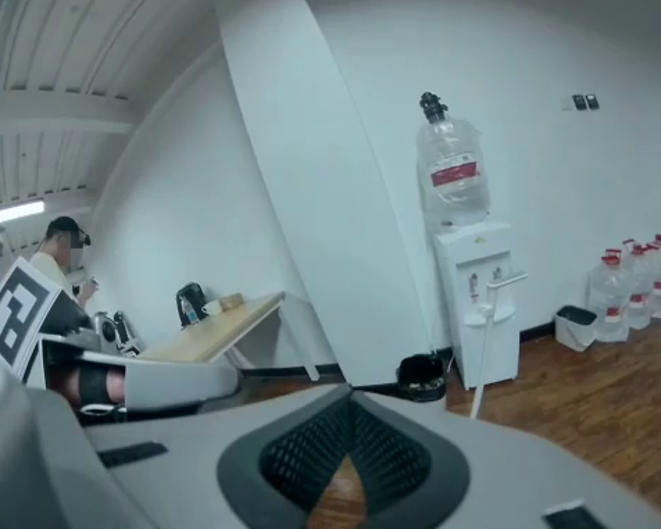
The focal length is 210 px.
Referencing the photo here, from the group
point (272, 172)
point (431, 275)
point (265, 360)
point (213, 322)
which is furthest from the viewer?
point (265, 360)

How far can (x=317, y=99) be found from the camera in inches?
32.19

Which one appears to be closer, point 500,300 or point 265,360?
point 500,300

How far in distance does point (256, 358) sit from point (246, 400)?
379 mm

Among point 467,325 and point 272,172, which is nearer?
point 467,325

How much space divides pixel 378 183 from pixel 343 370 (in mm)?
1043

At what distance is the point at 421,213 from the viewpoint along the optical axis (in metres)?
1.03

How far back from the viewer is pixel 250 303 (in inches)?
56.74

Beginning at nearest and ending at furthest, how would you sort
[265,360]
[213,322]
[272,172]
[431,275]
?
[272,172] → [431,275] → [213,322] → [265,360]

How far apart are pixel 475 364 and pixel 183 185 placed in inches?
92.74

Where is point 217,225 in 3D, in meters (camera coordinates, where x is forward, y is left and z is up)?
(1.489, 0.857, 0.297)

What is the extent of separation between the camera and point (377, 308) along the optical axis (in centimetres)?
99.6

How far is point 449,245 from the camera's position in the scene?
2.496 ft

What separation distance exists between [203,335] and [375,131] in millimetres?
1473

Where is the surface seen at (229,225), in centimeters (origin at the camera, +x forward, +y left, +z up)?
(145.2, 73.4, 28.5)

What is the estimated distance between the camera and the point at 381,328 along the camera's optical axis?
3.329 ft

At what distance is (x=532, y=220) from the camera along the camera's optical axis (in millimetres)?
827

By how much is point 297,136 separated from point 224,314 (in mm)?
1237

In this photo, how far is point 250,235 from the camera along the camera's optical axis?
4.627 feet

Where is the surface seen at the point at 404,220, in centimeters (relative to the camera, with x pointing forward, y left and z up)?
(106.7, -39.6, 24.2)

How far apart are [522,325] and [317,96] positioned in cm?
170.6

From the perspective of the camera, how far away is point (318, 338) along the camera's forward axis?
146.9 centimetres

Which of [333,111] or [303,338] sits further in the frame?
[303,338]
